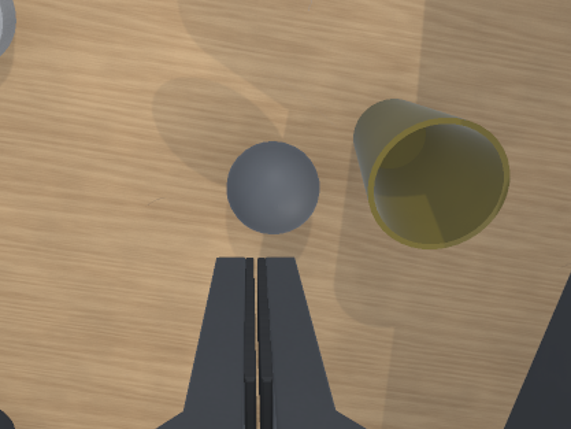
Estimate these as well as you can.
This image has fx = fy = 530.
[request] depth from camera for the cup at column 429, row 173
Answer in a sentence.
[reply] The image puts the cup at column 429, row 173 at a depth of 33.1 centimeters.
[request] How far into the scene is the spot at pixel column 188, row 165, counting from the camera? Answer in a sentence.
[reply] The distance from the camera to the spot at pixel column 188, row 165 is 34.5 centimeters.
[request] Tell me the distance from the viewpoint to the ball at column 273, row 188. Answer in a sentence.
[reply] The distance from the camera to the ball at column 273, row 188 is 29.7 centimeters.
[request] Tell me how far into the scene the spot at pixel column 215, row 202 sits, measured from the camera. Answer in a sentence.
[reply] Along the camera's viewing axis, the spot at pixel column 215, row 202 is 35.7 centimeters out.
